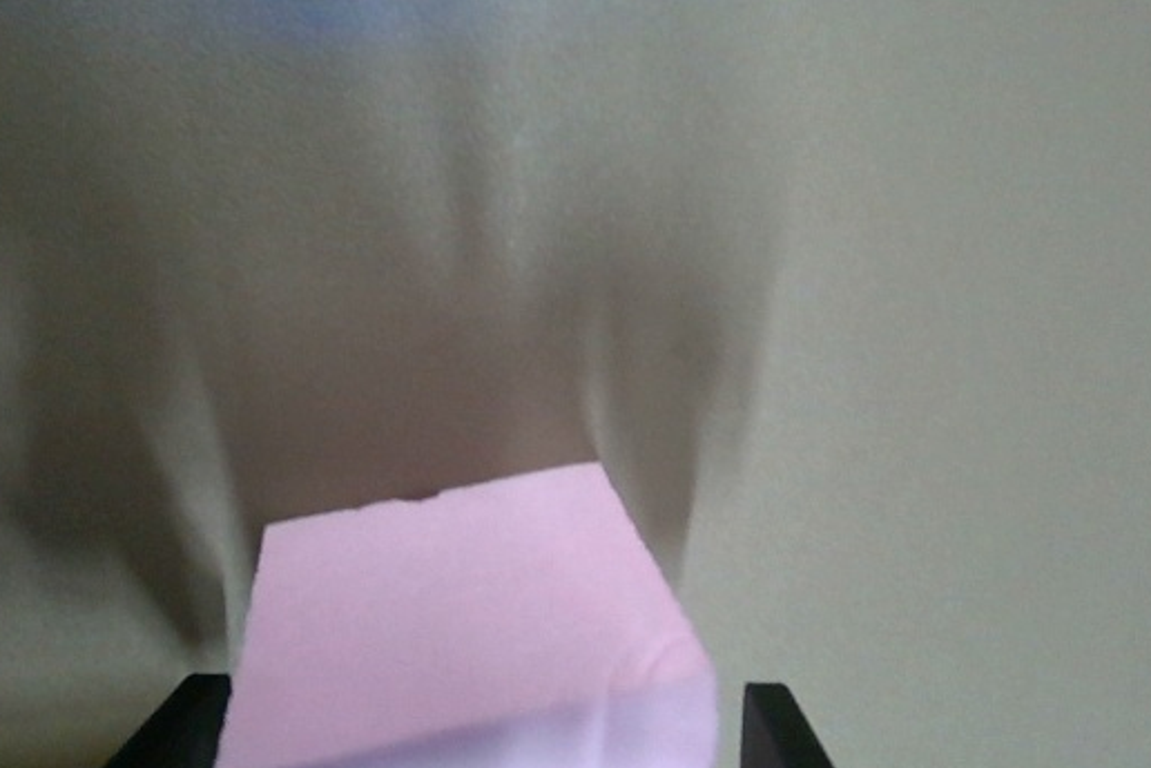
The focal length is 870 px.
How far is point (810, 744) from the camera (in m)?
0.127
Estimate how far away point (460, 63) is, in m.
0.130
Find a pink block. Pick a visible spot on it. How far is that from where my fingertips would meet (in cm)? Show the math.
Where the fingertips would meet: at (490, 727), depth ≈ 16.4 cm
Pink block: at (474, 704), depth ≈ 10.5 cm
Ahead = object depth - fingertip depth = 10.5 - 16.4 = -5.9 cm
Right of the fingertips ≈ 0.2 cm
Down from the fingertips ≈ -2.5 cm
Total distance = √(ahead² + right² + down²) = √((-5.9)² + 0.2² + (-2.5)²) = 6.4 cm
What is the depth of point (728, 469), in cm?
16.8
